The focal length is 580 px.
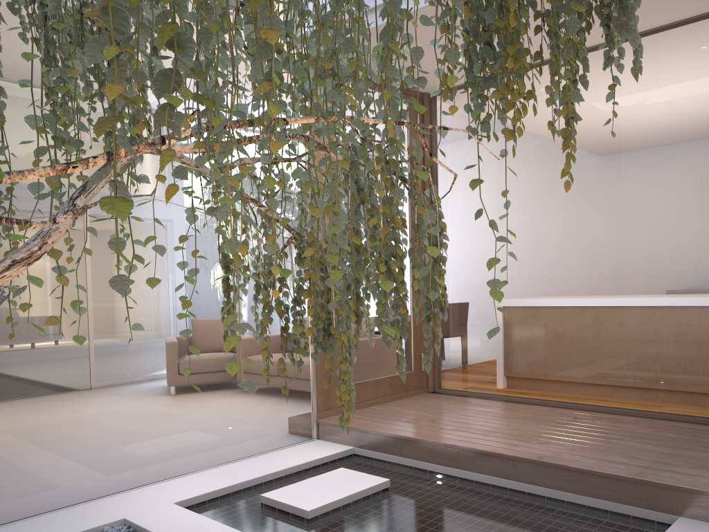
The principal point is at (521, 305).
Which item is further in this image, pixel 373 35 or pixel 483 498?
pixel 373 35

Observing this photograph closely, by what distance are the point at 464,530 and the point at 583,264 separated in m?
2.05

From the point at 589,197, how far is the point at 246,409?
2.56m

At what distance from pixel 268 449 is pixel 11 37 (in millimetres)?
2491

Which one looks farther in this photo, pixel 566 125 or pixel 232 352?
pixel 232 352

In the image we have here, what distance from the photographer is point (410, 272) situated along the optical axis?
15.4ft

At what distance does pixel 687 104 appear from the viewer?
3.56m

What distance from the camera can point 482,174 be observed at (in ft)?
14.8

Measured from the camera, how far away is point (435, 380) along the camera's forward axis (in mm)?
4862

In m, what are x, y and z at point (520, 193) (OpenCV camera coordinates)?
(0.00, -0.83, 4.30)

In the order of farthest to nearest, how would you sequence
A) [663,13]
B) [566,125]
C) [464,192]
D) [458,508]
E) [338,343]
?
[464,192], [663,13], [458,508], [338,343], [566,125]

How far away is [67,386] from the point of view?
2.83 m

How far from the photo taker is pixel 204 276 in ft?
11.0

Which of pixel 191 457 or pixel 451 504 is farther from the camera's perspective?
pixel 191 457

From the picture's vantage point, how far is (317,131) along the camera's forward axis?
91 centimetres

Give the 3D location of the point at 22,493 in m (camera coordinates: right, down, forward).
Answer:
(-2.28, 0.87, 2.69)

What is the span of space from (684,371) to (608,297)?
0.70 meters

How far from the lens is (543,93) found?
4.15 meters

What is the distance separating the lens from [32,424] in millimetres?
2716

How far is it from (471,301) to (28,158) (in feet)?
9.15

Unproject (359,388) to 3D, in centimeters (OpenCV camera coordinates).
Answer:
(-115, 61, 426)

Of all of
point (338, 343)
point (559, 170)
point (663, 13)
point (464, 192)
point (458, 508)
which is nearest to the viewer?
point (338, 343)

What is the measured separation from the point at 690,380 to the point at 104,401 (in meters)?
3.24
